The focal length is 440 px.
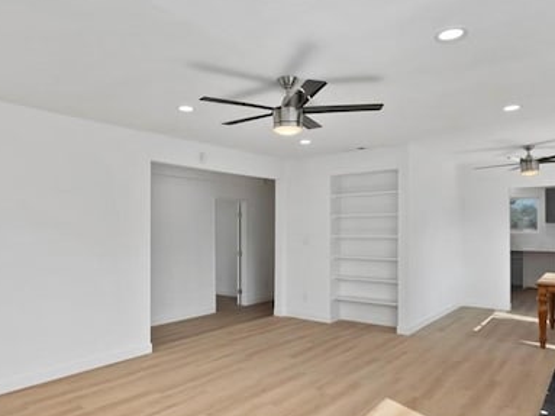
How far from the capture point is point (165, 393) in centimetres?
374

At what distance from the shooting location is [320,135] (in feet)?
17.7

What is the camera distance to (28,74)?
3.19 m

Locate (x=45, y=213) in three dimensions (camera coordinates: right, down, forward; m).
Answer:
(-2.23, 0.06, 4.09)

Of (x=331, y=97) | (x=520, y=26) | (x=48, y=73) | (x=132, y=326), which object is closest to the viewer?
(x=520, y=26)

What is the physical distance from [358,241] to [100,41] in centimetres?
512

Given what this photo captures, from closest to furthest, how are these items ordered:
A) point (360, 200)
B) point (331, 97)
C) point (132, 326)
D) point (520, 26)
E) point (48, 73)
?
point (520, 26), point (48, 73), point (331, 97), point (132, 326), point (360, 200)

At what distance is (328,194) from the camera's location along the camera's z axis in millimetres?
6859

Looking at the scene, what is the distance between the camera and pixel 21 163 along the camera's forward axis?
394 cm

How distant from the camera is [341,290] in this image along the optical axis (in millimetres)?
6965

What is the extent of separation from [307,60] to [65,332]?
135 inches

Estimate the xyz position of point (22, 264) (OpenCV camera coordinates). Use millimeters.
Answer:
(-2362, 525, 3904)

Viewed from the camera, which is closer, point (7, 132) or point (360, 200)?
point (7, 132)

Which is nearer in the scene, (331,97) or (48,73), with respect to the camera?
(48,73)

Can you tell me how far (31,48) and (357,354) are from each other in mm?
4305

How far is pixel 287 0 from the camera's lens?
7.31ft

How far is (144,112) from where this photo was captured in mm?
4235

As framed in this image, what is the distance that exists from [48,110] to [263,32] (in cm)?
263

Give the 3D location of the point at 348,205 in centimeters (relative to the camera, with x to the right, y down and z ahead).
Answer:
(112, -3, 704)

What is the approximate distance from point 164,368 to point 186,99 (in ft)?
8.87

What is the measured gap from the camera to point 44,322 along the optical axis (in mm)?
4037

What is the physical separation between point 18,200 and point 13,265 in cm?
60

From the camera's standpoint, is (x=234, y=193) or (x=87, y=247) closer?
(x=87, y=247)
